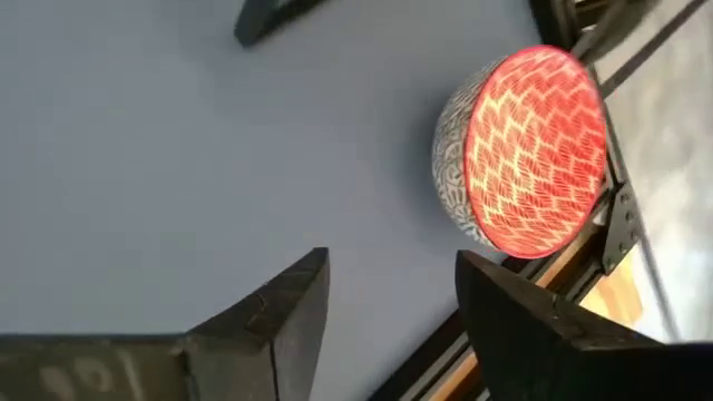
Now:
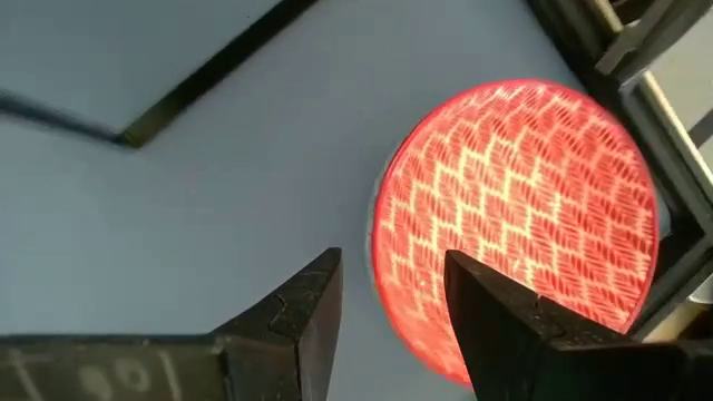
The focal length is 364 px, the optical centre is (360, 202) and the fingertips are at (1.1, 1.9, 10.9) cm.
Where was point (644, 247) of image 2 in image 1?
[595, 173]
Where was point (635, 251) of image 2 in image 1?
[589, 175]
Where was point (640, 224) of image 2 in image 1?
[594, 158]
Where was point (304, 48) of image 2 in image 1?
out of view
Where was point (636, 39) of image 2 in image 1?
[592, 41]
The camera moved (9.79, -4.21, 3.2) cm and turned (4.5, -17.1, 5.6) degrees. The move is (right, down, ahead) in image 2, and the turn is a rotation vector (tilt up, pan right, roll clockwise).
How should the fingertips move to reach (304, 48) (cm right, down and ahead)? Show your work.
In image 1: out of view, so can't triangulate
Estimated depth ≈ 15.4 cm
Right of the camera = (x - centre x) · depth / focal length = (304 - 360) · 15.4 / 364 = -2.4 cm
Down from the camera = (y - centre y) · depth / focal length = (48 - 202) · 15.4 / 364 = -6.5 cm
Offset = (right, down, depth) - fingertips = (-2.4, -6.5, 15.4) - (1.1, 1.9, 10.9) = (-3.5, -8.4, 4.5) cm
Would closing now pinch that exact spot? no
